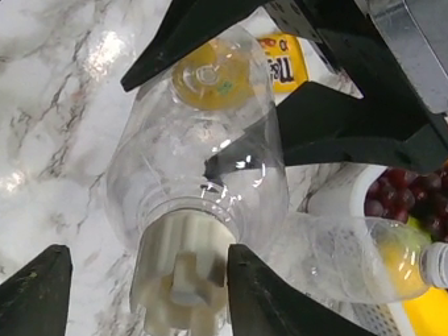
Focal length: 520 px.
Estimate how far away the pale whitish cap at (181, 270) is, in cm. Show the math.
Actual span ≈ 3.7 cm
Endpoints: (174, 329), (190, 210)
Span in pixels = √((190 - 174)² + (329 - 210)²) = 120 px
Depth = focal length · actual span / span in pixels = 520 · 3.7 / 120 = 16.0 cm
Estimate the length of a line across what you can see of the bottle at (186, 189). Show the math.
Actual span ≈ 6.9 cm
Endpoints: (107, 202), (285, 174)
Span in pixels = √((285 - 107)² + (202 - 174)²) = 180 px
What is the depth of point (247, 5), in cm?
19.2
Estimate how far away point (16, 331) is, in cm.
9.5
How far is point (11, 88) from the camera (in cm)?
40.2
